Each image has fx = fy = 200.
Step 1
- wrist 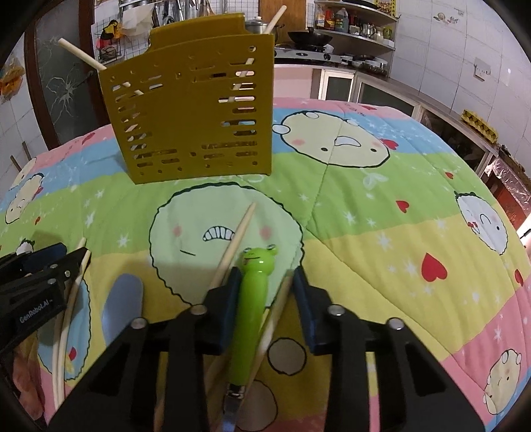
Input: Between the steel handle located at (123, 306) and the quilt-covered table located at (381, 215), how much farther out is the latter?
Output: 5.4 centimeters
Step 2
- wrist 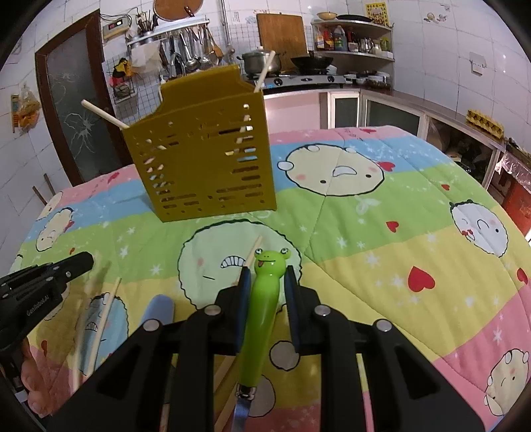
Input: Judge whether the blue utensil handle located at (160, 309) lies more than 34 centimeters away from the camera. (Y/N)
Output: N
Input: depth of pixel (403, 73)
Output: 115.5 centimeters
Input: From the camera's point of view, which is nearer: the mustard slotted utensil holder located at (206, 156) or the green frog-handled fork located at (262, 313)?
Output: the green frog-handled fork
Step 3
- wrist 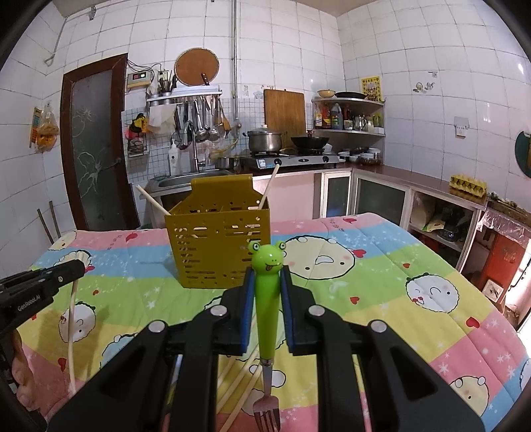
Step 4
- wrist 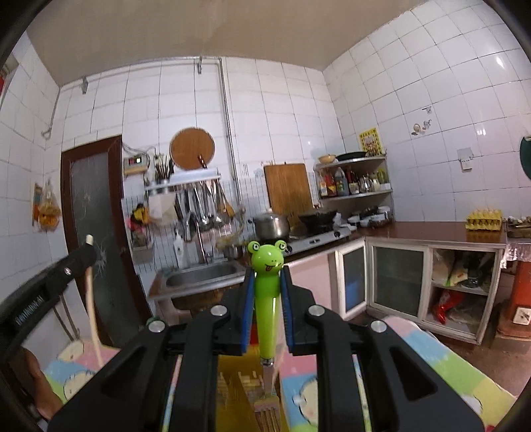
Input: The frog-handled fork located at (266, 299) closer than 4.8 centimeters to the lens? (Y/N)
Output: N
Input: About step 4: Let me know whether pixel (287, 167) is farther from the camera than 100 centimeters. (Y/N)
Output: Y
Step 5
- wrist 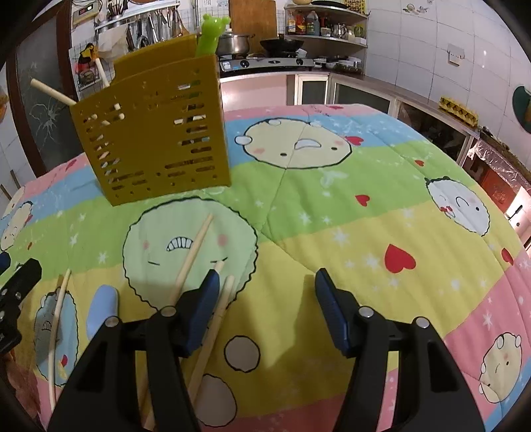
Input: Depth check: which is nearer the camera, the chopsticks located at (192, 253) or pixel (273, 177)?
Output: the chopsticks located at (192, 253)
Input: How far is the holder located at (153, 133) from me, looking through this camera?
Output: 15.3 centimeters
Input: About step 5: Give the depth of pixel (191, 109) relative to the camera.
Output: 14.7 centimeters
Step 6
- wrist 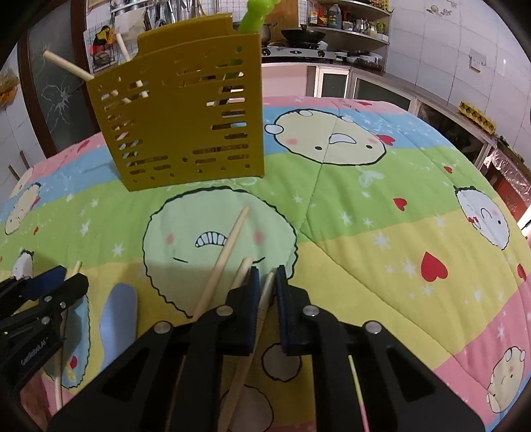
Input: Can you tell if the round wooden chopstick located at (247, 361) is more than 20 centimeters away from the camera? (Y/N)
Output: N
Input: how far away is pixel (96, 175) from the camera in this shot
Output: 20.5 centimeters
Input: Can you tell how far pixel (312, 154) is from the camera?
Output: 20.7 centimeters
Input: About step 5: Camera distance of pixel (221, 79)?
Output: 85.3 centimeters
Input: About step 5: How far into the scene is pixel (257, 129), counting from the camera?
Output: 28.1 centimeters
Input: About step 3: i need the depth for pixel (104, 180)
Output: 126.5 centimeters
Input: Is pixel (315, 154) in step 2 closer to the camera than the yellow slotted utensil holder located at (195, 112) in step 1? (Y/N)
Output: N
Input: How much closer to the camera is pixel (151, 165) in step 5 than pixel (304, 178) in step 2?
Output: 9.3 centimeters
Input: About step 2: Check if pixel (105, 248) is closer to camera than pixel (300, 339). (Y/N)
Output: N
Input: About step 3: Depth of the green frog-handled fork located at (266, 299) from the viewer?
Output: 10.9 centimeters
